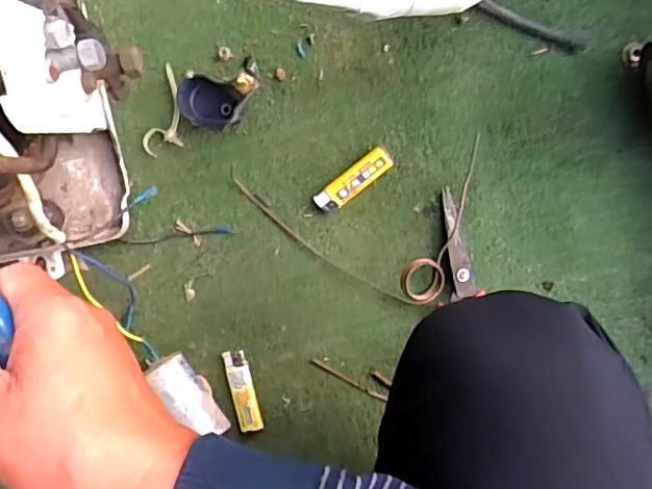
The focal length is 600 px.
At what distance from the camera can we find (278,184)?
0.593 metres

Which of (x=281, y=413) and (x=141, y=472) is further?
(x=281, y=413)

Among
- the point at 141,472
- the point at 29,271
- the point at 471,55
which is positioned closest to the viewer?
the point at 141,472

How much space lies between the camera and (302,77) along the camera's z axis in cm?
57.7

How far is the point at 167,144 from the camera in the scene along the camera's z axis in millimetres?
598

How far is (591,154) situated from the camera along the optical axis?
57.3 centimetres

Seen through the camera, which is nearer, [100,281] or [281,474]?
[281,474]

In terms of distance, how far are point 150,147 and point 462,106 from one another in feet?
1.010

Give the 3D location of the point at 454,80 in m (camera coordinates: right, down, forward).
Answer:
(0.120, -0.153, 0.559)

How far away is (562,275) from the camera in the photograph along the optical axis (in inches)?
23.73

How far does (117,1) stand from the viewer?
580mm

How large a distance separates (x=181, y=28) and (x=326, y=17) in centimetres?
14.1

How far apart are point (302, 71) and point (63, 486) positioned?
430mm

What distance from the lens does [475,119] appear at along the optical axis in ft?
1.841

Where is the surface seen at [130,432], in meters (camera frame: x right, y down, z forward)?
(-0.087, 0.083, 0.266)

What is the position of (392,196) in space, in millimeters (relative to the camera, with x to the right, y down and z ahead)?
(64, -47, 583)

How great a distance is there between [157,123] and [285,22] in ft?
0.522

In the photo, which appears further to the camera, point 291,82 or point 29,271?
point 291,82

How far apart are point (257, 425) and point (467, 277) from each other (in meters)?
0.252

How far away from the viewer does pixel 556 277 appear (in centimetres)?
60.0

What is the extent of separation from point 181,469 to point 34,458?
0.198 feet

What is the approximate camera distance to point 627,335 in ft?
2.067

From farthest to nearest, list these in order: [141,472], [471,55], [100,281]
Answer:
[100,281] → [471,55] → [141,472]
